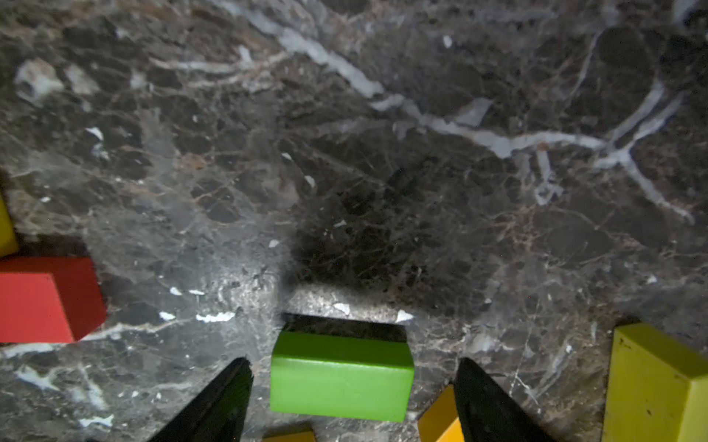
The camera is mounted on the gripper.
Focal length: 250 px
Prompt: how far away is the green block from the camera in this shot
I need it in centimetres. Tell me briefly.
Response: 10.5 centimetres or so.

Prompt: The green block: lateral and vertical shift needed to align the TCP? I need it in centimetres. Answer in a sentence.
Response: Move 0.4 centimetres left and 1.3 centimetres down to align with the green block.

